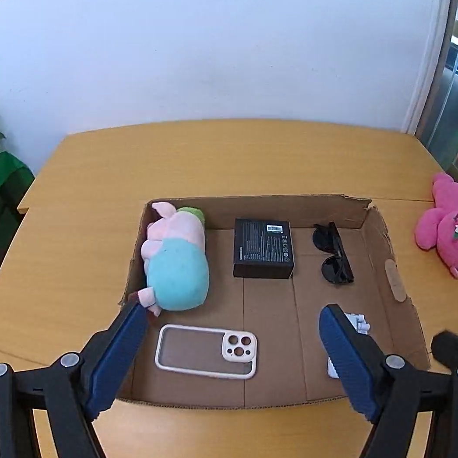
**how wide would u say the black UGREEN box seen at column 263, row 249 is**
approx. 10.0cm

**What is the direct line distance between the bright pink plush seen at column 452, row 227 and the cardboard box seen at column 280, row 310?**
approx. 41.5cm

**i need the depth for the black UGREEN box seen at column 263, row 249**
approx. 45.4cm

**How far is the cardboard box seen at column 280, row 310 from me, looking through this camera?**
approx. 42.7cm

